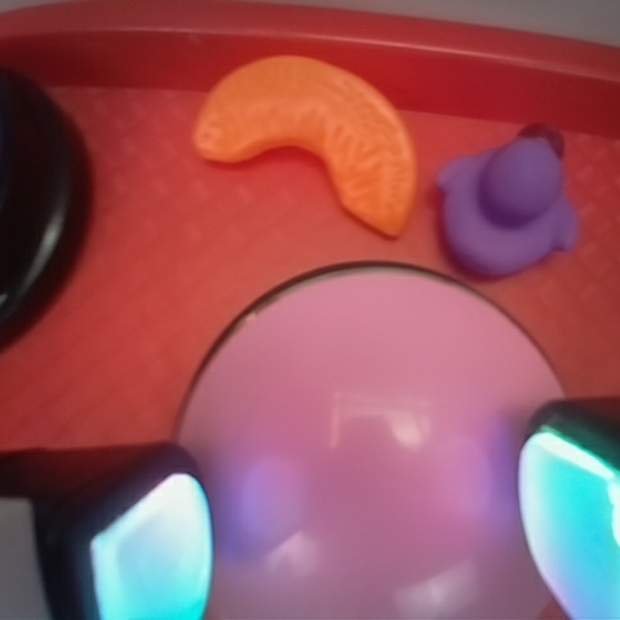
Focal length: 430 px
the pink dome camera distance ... 0.075 metres.
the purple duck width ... 0.027 metres.
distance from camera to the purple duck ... 0.093 metres.
